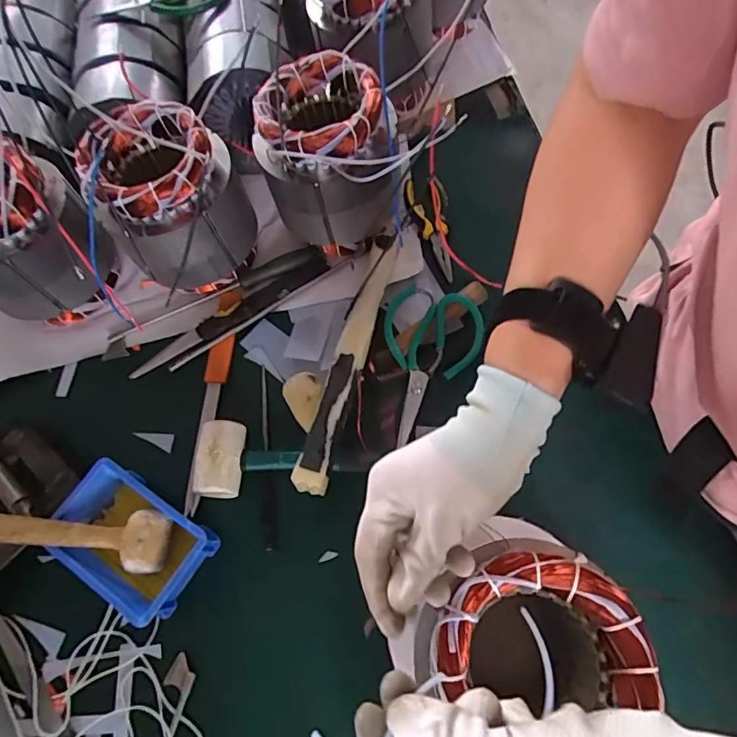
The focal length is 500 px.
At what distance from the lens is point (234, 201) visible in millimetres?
554

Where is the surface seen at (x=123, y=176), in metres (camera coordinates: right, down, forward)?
(-0.266, -0.208, 0.547)

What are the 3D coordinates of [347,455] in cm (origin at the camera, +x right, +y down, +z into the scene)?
(-2.3, 9.1, 53.1)

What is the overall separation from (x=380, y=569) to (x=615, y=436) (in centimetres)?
34.3

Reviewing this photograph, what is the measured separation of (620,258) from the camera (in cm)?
31.9

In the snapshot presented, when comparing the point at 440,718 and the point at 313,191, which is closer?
the point at 440,718

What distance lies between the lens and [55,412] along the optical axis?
1.953 feet

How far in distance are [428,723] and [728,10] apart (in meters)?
0.348

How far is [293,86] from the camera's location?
529 millimetres

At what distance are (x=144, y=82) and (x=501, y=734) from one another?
75.0 centimetres

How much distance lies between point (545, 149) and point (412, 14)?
1.372 feet

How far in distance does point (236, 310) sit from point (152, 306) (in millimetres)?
120

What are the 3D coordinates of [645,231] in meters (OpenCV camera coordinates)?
(0.173, -0.085, 0.313)

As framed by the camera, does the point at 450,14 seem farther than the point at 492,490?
Yes

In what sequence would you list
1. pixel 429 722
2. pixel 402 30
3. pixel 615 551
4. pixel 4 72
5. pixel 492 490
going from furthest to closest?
pixel 4 72, pixel 402 30, pixel 615 551, pixel 492 490, pixel 429 722

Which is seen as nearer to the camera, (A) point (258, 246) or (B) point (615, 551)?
(B) point (615, 551)

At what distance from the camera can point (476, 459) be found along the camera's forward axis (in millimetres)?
282

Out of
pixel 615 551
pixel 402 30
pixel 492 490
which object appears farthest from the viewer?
pixel 402 30

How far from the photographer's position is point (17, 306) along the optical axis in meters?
0.578

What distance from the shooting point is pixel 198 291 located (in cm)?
62.7

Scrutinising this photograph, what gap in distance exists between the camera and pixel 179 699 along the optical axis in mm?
465

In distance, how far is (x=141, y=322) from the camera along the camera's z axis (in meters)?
0.629

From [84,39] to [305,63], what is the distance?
1.234ft
